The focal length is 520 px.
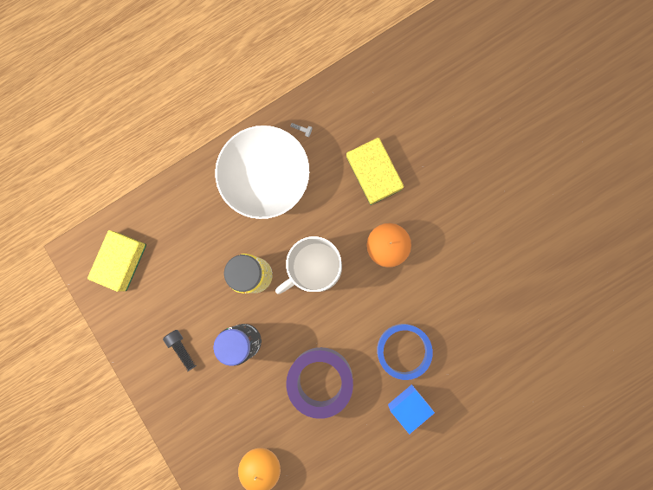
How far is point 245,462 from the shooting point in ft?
2.881

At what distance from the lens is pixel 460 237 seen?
952mm

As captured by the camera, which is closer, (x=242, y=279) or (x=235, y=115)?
(x=242, y=279)

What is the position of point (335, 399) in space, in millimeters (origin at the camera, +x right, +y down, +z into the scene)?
(15, 265, 895)

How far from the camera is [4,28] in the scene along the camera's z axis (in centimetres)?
188.2

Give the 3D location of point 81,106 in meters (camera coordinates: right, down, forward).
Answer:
(-0.870, -0.494, 1.844)

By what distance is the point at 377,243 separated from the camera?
2.923 feet

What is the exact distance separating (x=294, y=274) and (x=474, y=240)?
332 millimetres

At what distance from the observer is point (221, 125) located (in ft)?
5.961

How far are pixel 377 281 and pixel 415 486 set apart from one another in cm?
36.2

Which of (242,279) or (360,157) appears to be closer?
(242,279)

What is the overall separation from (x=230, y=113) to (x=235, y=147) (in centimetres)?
93.4

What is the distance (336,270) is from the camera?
3.122 feet

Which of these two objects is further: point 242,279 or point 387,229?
point 387,229

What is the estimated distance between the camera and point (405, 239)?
2.932 ft

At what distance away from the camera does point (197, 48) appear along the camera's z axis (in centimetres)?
184.5

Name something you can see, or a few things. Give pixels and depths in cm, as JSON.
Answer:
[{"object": "jar", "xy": [237, 344], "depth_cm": 83.9}, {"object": "sponge", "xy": [374, 170], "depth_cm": 93.9}]

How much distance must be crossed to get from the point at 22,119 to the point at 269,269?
1.431m
